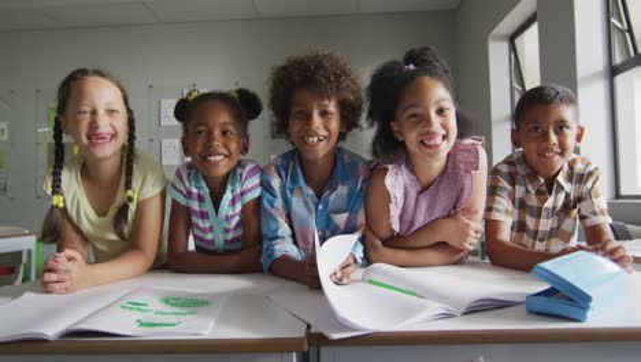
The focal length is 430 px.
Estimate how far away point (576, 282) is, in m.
0.631
